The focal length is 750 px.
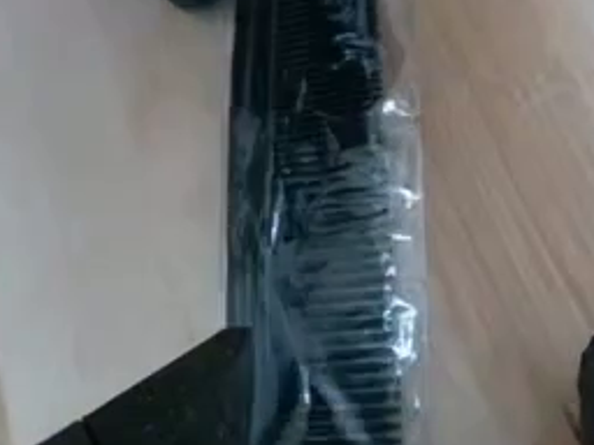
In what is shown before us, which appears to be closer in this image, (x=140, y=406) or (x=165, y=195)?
(x=140, y=406)

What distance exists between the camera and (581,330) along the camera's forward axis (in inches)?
4.30

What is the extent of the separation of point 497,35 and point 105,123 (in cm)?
8.1

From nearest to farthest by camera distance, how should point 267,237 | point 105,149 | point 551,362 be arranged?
point 551,362 → point 267,237 → point 105,149

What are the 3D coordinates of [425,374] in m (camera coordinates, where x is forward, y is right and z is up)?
(0.117, 0.020, -0.024)

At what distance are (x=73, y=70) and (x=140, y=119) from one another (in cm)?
2.3

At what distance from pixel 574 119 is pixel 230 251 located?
6.3 cm

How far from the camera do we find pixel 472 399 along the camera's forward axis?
0.371 ft

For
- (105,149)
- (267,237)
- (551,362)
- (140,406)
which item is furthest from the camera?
(105,149)

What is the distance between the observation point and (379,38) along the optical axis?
0.445ft

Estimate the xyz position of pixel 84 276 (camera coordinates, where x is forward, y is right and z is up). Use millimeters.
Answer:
(150, -41, -11)

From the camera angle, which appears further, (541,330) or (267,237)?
(267,237)

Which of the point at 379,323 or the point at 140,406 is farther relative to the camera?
the point at 379,323

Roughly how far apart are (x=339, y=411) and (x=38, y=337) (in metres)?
0.07

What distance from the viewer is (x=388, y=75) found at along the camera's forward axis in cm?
13.3

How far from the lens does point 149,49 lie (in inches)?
6.24

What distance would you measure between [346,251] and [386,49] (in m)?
0.04

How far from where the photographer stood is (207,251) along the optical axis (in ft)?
0.46

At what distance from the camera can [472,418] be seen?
112 millimetres

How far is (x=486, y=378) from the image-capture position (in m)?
0.11

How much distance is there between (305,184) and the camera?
5.23 inches

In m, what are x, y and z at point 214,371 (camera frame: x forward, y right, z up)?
(0.088, -0.009, -0.017)
